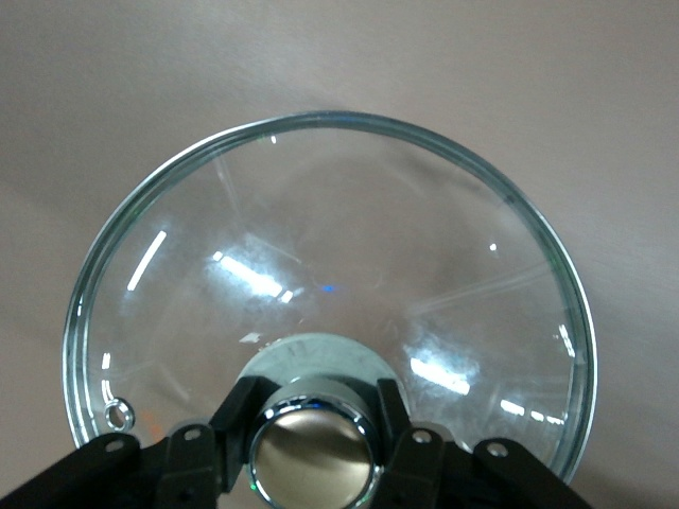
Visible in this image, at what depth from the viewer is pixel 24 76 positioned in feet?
0.901

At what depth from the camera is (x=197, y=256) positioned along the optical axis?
24.5 centimetres

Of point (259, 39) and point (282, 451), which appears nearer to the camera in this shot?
point (282, 451)

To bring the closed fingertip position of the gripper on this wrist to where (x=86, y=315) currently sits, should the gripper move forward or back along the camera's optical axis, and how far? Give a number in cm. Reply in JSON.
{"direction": "forward", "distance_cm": 3.0}

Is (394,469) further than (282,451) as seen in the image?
No

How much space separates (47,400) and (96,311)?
7.69 inches

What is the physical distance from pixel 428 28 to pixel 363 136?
0.072 m

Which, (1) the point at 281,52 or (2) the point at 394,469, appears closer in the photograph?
(2) the point at 394,469

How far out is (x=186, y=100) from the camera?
10.43 inches

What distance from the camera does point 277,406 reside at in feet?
0.422

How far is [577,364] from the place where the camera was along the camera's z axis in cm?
19.1

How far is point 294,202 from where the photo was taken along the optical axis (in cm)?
26.3

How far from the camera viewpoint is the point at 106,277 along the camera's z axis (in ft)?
0.667

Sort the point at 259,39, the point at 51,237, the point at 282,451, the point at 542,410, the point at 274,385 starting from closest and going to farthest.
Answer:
the point at 282,451
the point at 274,385
the point at 542,410
the point at 259,39
the point at 51,237

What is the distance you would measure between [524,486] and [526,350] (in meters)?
0.169

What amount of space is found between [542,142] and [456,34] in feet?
0.267

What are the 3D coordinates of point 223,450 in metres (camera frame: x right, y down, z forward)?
(-0.035, 0.056, 0.120)

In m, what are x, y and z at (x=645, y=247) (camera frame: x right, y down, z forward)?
(0.186, -0.007, 0.250)

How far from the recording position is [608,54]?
0.757 ft

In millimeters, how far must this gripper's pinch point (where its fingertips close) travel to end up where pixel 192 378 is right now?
118

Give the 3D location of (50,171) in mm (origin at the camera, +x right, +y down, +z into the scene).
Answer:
(-206, -62, 287)

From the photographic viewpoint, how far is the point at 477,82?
242 millimetres

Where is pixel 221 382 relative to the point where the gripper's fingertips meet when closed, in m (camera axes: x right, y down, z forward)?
(-0.067, 0.016, 0.096)

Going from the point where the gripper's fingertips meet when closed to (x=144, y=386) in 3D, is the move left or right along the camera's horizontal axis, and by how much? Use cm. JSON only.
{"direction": "left", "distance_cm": 9.8}

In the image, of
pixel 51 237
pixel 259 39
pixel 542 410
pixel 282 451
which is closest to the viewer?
pixel 282 451

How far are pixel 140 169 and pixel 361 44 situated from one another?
16.7cm

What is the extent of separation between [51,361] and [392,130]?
319 millimetres
